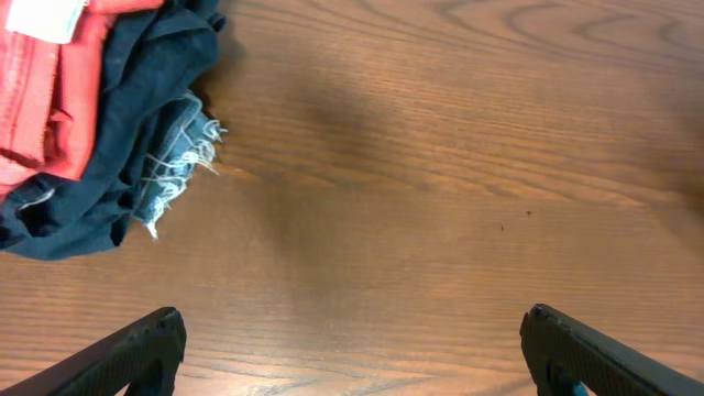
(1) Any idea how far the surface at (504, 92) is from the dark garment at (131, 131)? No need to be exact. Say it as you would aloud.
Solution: thirty-nine centimetres
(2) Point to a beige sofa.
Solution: not in this picture
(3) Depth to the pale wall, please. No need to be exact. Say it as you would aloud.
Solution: no pale wall in this image
